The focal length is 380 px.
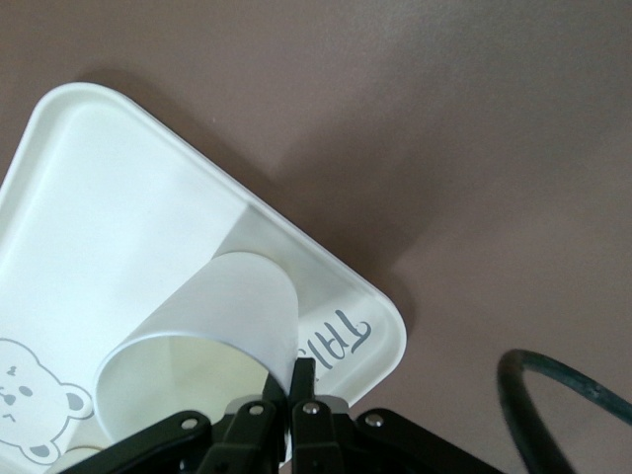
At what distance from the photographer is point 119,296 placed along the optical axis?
223 mm

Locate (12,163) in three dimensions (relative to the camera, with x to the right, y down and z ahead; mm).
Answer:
(-151, -37, 187)

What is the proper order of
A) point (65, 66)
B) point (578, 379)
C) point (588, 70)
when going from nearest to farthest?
1. point (588, 70)
2. point (65, 66)
3. point (578, 379)

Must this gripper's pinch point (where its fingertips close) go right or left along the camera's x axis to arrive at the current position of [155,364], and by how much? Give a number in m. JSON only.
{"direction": "left", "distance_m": 0.060}

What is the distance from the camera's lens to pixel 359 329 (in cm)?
21.3

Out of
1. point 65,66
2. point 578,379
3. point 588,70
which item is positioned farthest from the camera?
point 578,379

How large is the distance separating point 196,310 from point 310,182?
0.279ft

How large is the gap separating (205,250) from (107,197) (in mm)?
58

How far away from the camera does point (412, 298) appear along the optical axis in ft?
0.681

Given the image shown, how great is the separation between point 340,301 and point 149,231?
0.360ft

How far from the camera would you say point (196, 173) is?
0.190 meters

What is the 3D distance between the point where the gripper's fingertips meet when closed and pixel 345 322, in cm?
5.7

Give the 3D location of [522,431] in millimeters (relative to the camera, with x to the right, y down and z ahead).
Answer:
(72, 68, 134)

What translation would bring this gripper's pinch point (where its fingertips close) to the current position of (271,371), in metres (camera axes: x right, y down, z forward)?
(-0.005, -0.014, -0.033)

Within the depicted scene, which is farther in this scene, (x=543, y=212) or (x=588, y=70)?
(x=543, y=212)

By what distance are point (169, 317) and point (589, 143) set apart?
0.193m

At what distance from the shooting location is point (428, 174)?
183mm

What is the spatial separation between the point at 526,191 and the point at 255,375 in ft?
0.514

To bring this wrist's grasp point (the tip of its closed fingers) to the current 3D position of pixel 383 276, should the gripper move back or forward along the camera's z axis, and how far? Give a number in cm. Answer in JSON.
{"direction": "forward", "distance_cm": 4.1}

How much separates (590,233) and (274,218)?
0.155 meters

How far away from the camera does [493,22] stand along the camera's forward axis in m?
0.159

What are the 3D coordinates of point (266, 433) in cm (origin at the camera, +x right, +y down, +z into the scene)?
(-1.4, 5.4, 10.5)

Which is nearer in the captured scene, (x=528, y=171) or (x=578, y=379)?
(x=528, y=171)

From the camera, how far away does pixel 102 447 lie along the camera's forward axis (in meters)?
0.271

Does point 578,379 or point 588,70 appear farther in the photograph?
point 578,379

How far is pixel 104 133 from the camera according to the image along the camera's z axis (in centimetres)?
18.7

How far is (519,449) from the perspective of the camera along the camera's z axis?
0.127 m
